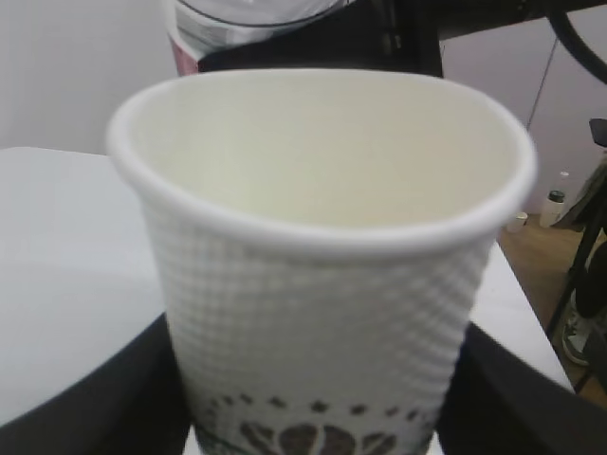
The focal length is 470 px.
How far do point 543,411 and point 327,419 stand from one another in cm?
3.2

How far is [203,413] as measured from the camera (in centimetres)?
8.7

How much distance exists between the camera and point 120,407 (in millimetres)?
70

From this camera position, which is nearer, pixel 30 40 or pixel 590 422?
pixel 590 422

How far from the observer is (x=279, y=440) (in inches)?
3.07

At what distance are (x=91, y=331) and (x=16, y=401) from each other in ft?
0.217

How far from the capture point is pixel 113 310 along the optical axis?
36.1 centimetres

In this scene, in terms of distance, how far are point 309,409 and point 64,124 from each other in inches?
28.52

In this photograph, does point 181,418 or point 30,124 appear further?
point 30,124

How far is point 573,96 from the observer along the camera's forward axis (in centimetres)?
158.5

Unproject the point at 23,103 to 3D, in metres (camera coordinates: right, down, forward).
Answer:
(-0.364, -0.141, 0.611)

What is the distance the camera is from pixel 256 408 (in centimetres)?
7.5

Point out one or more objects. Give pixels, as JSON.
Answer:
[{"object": "paper cup", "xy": [322, 257]}, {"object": "Nongfu Spring water bottle", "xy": [238, 20]}]

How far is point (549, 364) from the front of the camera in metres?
0.343

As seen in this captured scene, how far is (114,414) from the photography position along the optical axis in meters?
0.068

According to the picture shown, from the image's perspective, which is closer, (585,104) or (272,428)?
(272,428)

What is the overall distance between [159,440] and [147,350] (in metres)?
0.016

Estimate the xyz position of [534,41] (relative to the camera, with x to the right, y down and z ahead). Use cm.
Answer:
(72.3, -53.7, 147.6)
